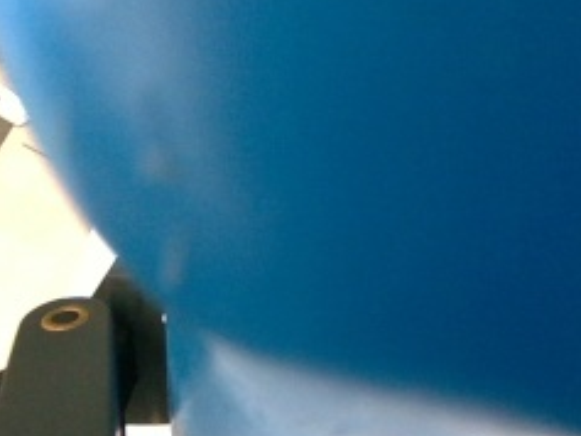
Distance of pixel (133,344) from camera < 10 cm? yes
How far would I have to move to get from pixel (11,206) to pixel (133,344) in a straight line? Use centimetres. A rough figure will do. ~154 cm
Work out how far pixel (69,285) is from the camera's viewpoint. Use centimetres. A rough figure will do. ~125 cm
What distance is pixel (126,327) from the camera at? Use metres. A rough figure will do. ~0.08 m
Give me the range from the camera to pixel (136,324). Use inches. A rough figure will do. ~3 in
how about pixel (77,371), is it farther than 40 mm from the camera yes
